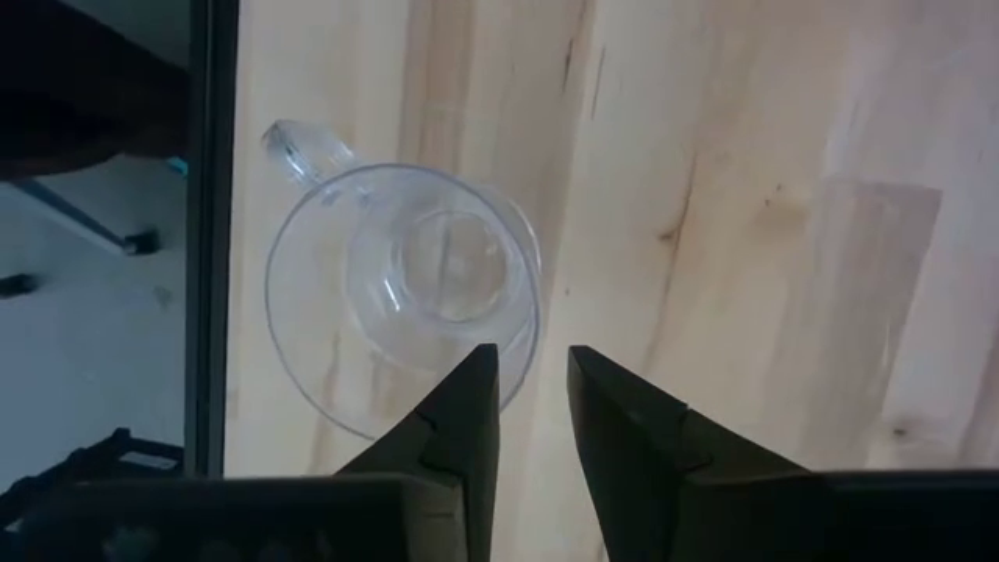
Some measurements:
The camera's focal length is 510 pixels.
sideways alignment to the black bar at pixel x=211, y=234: left: 13.5 cm
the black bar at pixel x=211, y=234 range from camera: 21.9 cm
